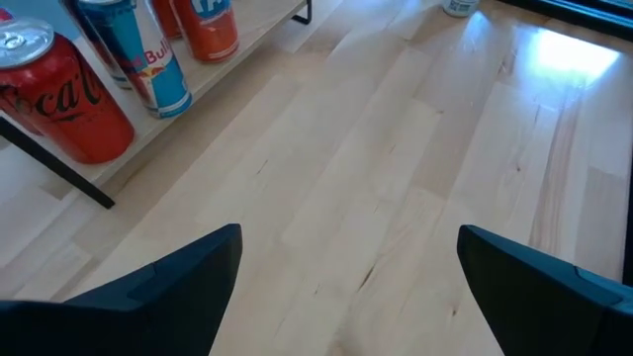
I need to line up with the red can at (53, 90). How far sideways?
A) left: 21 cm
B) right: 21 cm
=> A
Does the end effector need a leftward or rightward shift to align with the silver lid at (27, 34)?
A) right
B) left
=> B
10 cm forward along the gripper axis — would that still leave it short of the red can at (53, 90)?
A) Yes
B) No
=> A
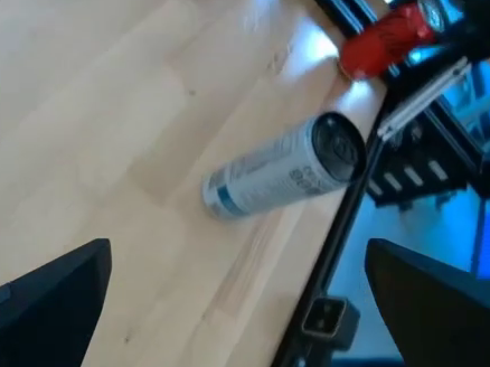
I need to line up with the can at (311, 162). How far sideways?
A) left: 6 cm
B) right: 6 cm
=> B
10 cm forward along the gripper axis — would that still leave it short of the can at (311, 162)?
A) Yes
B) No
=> A
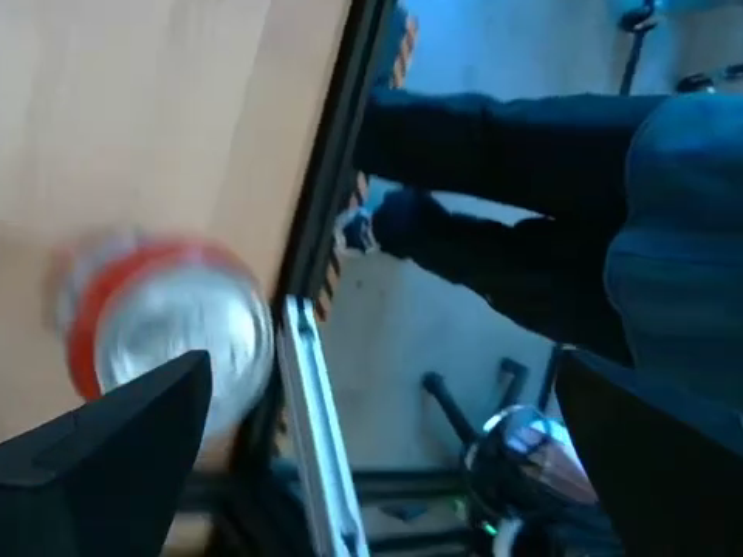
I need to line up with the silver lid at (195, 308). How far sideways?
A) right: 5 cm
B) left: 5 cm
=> B
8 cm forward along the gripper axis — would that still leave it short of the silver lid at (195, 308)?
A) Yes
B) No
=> B
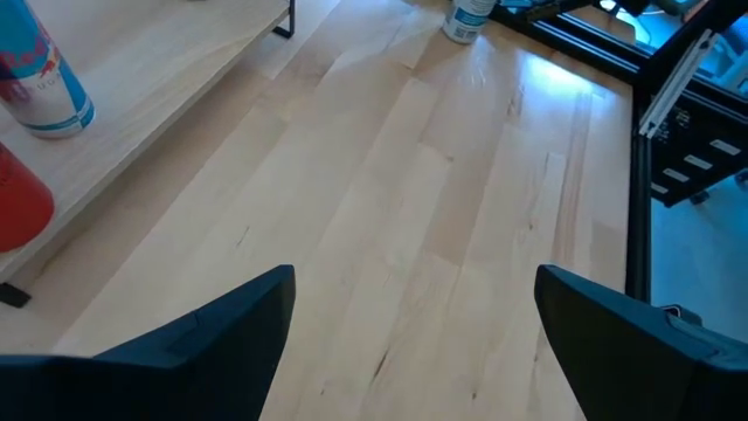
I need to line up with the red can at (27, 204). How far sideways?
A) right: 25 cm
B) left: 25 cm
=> B
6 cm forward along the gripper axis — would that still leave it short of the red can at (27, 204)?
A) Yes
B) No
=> A
